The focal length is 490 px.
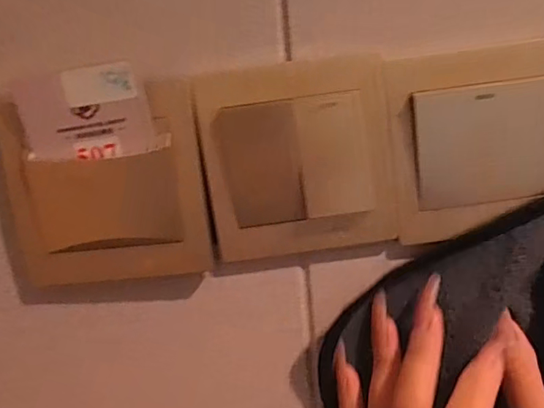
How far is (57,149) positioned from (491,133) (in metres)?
0.194

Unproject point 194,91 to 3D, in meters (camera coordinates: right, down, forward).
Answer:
(-0.034, -0.049, 0.218)

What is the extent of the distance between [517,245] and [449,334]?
53 millimetres

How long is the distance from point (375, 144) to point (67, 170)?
138mm

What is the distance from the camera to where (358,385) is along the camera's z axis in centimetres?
24.3

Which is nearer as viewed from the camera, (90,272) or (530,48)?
(530,48)

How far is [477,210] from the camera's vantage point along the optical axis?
22.9cm

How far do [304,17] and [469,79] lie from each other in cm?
7.9

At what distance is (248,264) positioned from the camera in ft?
0.788

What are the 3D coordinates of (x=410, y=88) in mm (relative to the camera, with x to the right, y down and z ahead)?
(63, -52, 218)

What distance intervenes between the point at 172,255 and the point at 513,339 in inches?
6.64

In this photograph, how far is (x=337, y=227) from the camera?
0.232 metres

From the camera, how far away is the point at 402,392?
8.49 inches

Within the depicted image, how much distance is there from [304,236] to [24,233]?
12.8 cm

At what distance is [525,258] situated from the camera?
8.71 inches

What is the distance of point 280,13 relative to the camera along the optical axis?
0.719 ft

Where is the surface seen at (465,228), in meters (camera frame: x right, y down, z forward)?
(0.093, 0.012, 0.230)

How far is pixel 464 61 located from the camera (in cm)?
21.7

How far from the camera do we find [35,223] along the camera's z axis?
230mm
